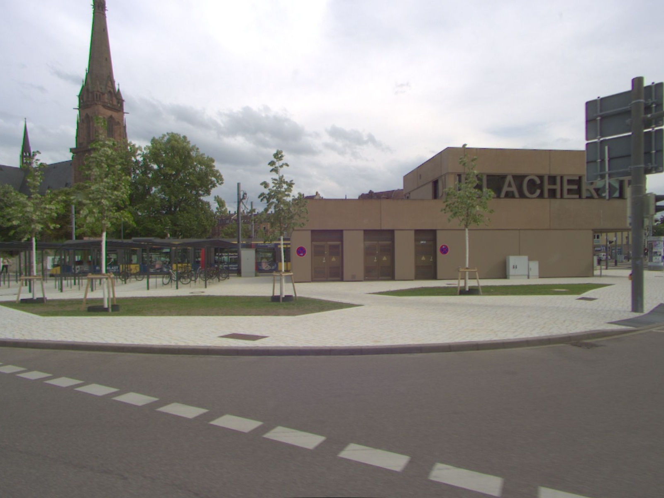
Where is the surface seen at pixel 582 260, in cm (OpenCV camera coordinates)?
(1529, 68, 2488)

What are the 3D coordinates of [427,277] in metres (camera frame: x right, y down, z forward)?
(5.64, 1.65, 24.08)

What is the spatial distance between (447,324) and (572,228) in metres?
19.9

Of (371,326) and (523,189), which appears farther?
(523,189)

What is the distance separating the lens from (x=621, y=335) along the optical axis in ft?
26.8

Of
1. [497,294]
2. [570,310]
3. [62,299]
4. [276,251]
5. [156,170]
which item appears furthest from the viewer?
[156,170]

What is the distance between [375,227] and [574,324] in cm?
1511

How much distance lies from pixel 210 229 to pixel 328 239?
48120mm

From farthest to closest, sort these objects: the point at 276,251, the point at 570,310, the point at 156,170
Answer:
the point at 156,170, the point at 276,251, the point at 570,310

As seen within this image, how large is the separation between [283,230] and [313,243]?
719 cm

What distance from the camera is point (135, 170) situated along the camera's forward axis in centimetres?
7036

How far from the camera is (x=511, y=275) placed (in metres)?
23.8

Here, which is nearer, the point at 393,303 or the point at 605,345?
the point at 605,345

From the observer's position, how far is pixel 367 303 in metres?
14.2

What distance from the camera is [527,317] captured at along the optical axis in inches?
391

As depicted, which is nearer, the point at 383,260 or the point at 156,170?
the point at 383,260

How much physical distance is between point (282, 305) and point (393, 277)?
1094 centimetres

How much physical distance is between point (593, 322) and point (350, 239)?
1488 cm

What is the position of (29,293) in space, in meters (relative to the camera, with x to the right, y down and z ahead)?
(-14.99, 2.10, 20.13)

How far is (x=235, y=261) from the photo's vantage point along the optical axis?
3536 cm

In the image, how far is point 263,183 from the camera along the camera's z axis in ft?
52.2

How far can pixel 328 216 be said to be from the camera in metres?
23.1

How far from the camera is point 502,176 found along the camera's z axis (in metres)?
24.9
